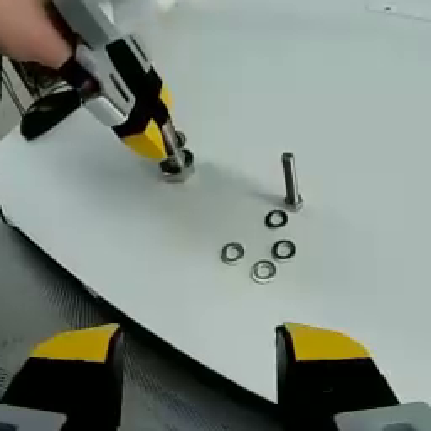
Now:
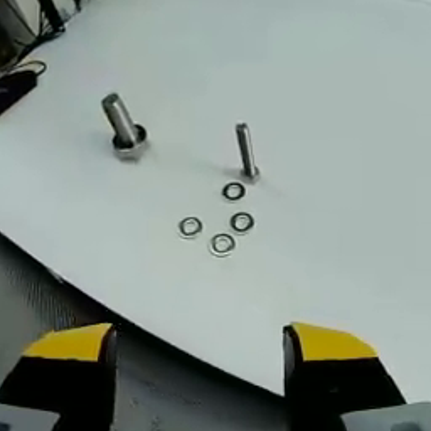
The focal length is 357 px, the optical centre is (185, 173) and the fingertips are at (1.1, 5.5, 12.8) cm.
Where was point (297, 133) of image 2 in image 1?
[339, 162]
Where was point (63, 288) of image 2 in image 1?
[98, 304]
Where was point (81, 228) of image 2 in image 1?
[123, 249]
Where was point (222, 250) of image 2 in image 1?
[263, 277]
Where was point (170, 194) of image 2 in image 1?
[214, 220]
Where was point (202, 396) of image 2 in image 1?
[234, 421]
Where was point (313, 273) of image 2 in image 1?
[351, 302]
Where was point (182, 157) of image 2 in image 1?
[227, 183]
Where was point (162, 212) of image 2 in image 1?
[204, 238]
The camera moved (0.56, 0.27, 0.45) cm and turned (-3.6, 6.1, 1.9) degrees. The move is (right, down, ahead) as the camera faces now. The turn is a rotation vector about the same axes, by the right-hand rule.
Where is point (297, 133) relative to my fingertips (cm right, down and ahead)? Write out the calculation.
Match in image 1: (339, 162)
Lens distortion: too large to triangulate
Depth ~ 32.1 cm
Right of the camera ~ 10.4 cm
Down from the camera ~ -3.7 cm
Offset = (right, down, depth) - fingertips = (10.4, -3.7, 32.1) - (1.1, 5.5, 12.8) = (9.3, -9.2, 19.3) cm
If I closed now, would that point be between the fingertips? no
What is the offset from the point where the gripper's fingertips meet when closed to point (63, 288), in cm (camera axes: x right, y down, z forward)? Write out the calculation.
Match in image 1: (98, 304)
Lens distortion: too large to triangulate
Depth ~ 30.1 cm
Right of the camera ~ -11.2 cm
Down from the camera ~ 10.6 cm
Offset = (right, down, depth) - fingertips = (-11.2, 10.6, 30.1) - (1.1, 5.5, 12.8) = (-12.3, 5.1, 17.3) cm
If I closed now, would that point be between the fingertips? no
